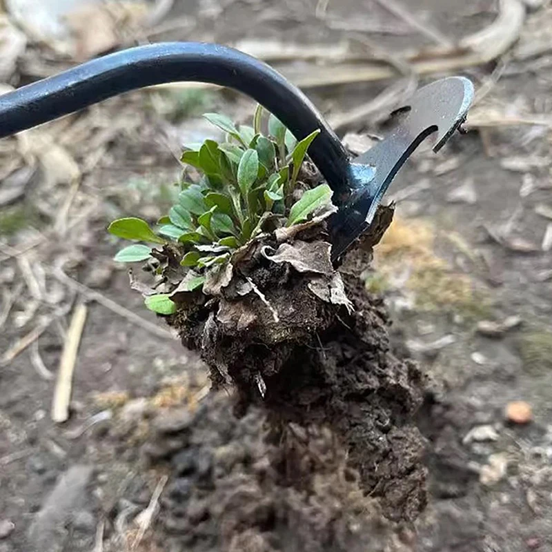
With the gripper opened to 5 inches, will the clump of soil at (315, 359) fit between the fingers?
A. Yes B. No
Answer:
A
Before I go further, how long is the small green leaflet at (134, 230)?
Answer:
0.8 inches.
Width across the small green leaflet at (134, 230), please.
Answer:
0.3 inches.
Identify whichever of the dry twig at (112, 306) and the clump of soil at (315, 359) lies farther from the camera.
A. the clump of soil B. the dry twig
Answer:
B
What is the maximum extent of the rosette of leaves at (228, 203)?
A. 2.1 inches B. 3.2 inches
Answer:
B
